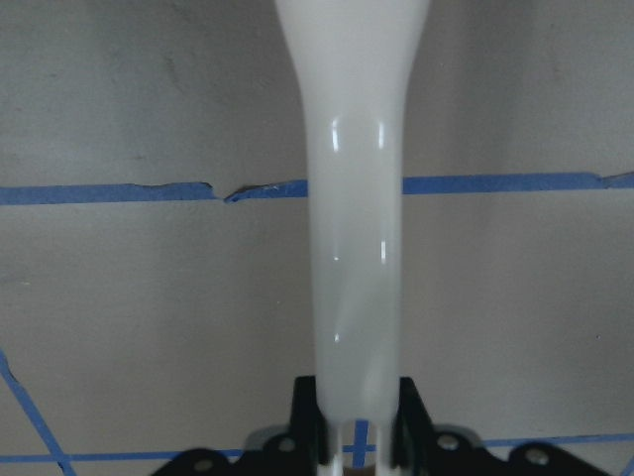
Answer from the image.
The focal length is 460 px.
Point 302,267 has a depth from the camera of 0.26 metres.
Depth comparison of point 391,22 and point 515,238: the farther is point 515,238.
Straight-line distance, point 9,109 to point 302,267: 0.16 metres.
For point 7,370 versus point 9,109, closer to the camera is point 9,109.
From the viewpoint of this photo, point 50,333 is 0.28 metres away.
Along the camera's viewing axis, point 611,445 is 0.37 metres out.
